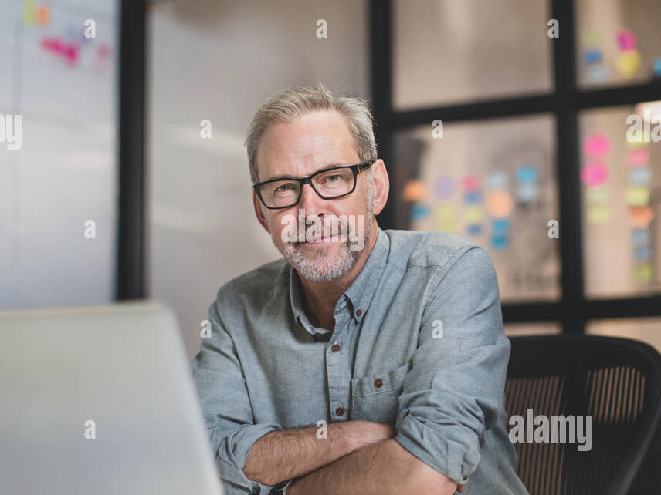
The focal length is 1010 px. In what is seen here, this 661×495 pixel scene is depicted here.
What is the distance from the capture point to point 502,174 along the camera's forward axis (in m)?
3.64

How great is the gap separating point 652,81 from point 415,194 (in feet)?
3.02

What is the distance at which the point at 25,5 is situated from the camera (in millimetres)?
3784

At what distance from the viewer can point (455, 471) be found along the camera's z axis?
4.50 feet

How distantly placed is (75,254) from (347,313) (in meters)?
2.42

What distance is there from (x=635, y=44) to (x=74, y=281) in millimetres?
2261

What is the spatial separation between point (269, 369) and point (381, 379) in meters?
0.23

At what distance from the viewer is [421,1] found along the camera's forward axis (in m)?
3.83

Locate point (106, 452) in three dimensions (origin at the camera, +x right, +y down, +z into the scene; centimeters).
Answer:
(-20, 18, 89)

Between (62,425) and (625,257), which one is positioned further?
(625,257)

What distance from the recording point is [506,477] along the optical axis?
1714 mm

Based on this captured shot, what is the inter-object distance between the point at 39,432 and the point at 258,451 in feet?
2.14

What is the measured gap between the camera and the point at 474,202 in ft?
12.1

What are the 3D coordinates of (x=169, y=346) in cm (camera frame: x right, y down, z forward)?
(-13, 8, 82)

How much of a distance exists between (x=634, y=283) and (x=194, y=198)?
1805 mm

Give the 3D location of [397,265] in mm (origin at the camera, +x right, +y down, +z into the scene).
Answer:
(122, 33, 1841)

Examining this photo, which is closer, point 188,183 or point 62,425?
point 62,425

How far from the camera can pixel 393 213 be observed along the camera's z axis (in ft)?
12.4

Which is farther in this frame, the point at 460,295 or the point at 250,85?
the point at 250,85

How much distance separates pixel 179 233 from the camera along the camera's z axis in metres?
4.19

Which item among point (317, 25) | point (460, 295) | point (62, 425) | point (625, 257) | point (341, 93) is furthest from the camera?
point (317, 25)

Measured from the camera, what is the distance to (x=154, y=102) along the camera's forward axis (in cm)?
430

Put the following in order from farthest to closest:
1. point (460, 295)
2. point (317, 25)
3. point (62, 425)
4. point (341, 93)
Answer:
point (317, 25) > point (341, 93) > point (460, 295) > point (62, 425)
